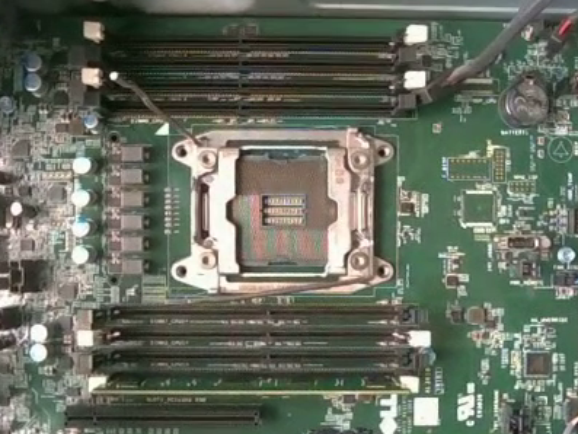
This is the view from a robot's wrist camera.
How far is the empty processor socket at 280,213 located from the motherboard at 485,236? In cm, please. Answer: 9.8 cm.
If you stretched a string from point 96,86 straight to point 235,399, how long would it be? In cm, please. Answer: 15.5 cm.
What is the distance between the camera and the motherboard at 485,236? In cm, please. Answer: 26.9 cm.
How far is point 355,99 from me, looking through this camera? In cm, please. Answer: 27.2 cm.
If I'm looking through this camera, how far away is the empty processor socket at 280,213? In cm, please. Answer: 26.8 cm.
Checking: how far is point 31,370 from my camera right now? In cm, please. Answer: 26.9 cm.
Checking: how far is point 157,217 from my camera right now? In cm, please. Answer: 27.2 cm.
